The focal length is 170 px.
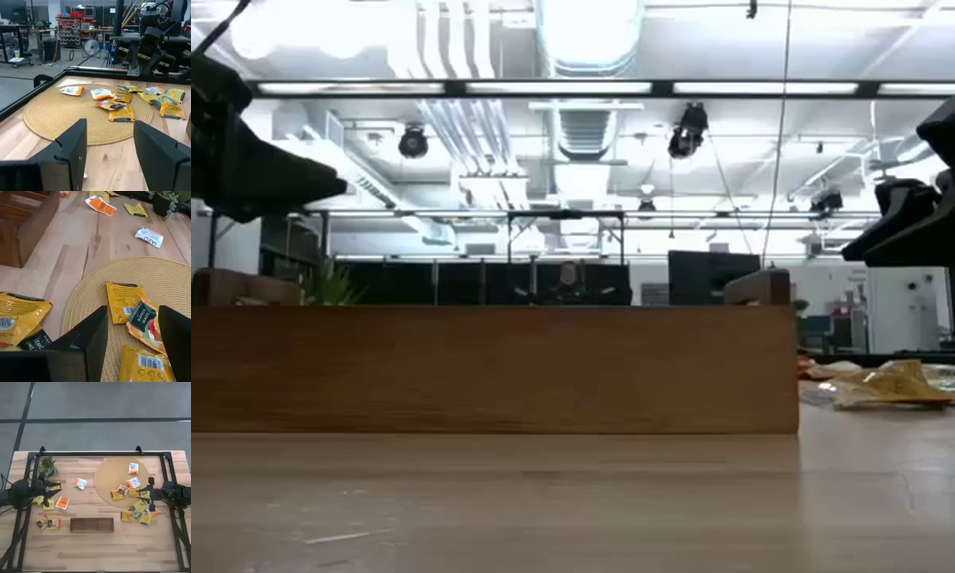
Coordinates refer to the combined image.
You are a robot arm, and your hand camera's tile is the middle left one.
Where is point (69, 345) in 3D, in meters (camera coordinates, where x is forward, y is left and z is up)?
(0.062, 0.009, -0.021)

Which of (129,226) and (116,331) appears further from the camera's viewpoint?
(129,226)

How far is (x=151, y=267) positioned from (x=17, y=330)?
0.25 m

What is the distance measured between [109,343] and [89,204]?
1.279ft

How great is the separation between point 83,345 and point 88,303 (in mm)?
174

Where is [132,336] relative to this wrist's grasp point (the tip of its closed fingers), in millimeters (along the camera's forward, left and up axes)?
(101, -19, -43)

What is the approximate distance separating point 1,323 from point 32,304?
3.9 centimetres

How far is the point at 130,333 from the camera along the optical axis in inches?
8.01

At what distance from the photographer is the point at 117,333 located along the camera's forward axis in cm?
20.8

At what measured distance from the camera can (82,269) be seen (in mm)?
285

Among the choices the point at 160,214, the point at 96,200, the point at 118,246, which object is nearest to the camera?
the point at 118,246

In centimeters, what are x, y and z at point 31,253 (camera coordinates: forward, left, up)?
(29.0, 10.0, 5.2)

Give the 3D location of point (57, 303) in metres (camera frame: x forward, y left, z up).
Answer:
(0.230, 0.047, -0.021)

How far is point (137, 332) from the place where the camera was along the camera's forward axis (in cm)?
20.4

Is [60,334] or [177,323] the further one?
[60,334]

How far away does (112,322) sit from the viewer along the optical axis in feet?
0.71

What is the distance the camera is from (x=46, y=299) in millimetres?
232

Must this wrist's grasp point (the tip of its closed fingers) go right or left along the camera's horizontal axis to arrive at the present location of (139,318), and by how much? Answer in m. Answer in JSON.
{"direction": "right", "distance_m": 0.030}

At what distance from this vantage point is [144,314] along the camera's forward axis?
0.711 feet

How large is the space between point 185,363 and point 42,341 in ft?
0.50

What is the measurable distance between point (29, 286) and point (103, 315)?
17.9 cm

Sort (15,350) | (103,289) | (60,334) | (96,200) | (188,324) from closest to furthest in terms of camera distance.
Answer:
(188,324), (15,350), (60,334), (103,289), (96,200)

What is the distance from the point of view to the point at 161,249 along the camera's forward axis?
391 millimetres

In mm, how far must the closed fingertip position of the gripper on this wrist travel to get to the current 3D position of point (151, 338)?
114

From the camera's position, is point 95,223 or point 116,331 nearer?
point 116,331

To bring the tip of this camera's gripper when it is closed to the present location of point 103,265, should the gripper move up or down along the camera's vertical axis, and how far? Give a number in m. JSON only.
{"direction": "up", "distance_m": 0.053}

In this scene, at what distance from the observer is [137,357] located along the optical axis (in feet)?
0.59
